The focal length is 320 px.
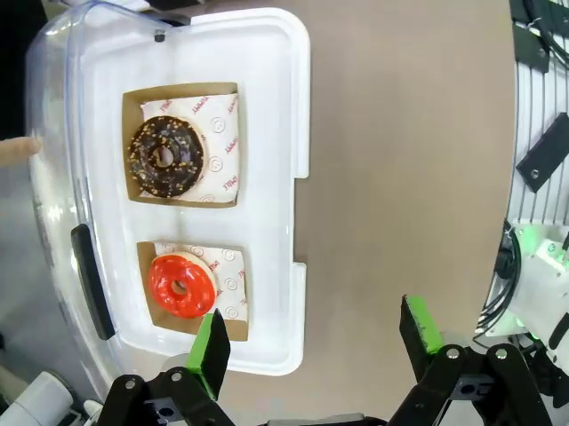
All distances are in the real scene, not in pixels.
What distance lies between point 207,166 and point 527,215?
522 mm

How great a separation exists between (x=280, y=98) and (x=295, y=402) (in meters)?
0.448

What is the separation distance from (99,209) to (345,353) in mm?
398

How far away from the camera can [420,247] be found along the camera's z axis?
359mm

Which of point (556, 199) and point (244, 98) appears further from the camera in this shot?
point (556, 199)

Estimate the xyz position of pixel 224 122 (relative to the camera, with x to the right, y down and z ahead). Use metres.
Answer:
(-0.065, -0.105, 0.341)

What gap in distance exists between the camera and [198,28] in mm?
298

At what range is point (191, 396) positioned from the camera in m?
0.085

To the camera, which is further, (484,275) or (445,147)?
(484,275)

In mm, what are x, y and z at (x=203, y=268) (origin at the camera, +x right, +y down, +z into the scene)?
(-97, 61, 377)

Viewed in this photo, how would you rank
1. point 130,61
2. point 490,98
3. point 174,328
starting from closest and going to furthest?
point 490,98 < point 130,61 < point 174,328

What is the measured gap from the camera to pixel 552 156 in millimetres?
402

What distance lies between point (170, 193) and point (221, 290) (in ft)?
0.472

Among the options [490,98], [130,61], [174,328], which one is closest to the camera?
[490,98]

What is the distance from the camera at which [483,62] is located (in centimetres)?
28.3

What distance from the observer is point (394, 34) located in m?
0.291

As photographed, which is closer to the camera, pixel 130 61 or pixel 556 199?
pixel 130 61

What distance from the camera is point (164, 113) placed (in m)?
0.350

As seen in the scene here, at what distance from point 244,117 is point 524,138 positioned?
1.491ft

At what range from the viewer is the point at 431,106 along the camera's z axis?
309mm

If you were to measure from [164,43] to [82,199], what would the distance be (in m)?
0.234

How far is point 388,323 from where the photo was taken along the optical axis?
0.395 meters

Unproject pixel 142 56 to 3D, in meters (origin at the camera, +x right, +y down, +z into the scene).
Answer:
(-0.170, -0.195, 0.330)
